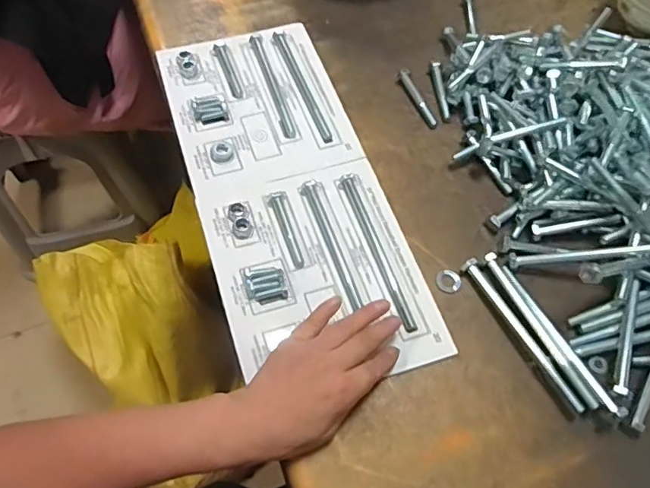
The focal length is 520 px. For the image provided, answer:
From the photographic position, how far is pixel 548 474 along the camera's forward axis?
0.439m

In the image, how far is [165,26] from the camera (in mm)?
657

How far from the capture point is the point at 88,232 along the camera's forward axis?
119.5cm

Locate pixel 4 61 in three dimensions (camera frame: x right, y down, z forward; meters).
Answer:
(-0.485, -0.276, 0.757)

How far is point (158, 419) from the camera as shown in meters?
0.381

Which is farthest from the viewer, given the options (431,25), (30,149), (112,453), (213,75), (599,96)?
(30,149)

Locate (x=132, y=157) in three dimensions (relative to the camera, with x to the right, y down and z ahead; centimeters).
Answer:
(-42.4, -19.0, 111.9)

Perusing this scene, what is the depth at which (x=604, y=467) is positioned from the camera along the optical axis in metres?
0.444

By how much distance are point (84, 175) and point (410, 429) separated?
4.401ft

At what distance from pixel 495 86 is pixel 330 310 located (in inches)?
13.36

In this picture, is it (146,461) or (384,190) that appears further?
(384,190)

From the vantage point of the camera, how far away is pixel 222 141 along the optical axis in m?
0.568

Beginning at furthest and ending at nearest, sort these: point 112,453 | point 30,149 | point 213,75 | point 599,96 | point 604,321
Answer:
1. point 30,149
2. point 213,75
3. point 599,96
4. point 604,321
5. point 112,453

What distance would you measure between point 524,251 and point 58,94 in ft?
2.409

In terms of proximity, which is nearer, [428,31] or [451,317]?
[451,317]

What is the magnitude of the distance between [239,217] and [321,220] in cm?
8.3

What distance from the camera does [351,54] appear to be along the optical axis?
0.650m

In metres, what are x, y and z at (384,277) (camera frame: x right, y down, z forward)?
(0.057, 0.032, 0.506)

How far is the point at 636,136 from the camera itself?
1.843ft

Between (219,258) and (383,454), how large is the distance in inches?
8.96

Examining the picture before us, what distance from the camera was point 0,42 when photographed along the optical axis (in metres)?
0.743

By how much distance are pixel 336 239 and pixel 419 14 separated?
362 millimetres
